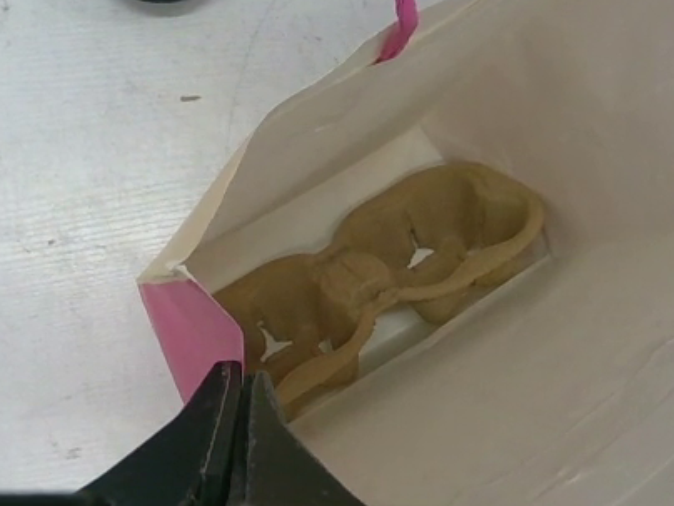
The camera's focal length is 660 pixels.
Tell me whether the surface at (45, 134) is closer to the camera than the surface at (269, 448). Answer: no
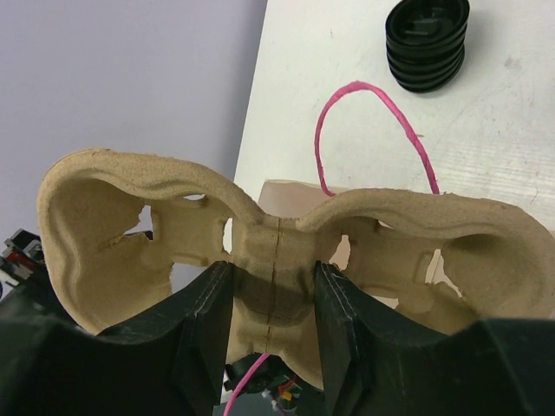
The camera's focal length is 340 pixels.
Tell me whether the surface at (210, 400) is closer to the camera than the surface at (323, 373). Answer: yes
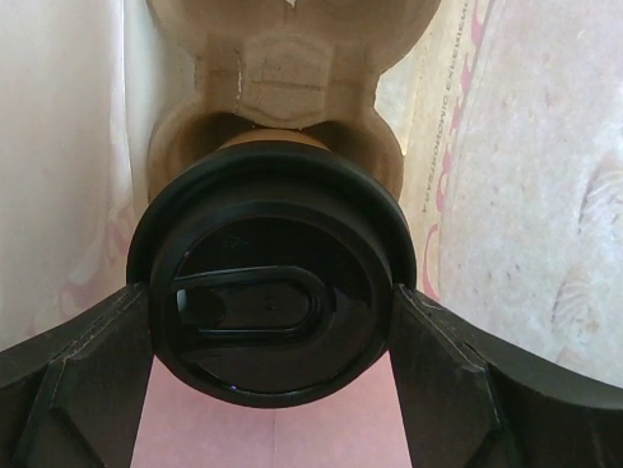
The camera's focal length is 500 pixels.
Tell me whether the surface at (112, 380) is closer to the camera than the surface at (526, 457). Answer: no
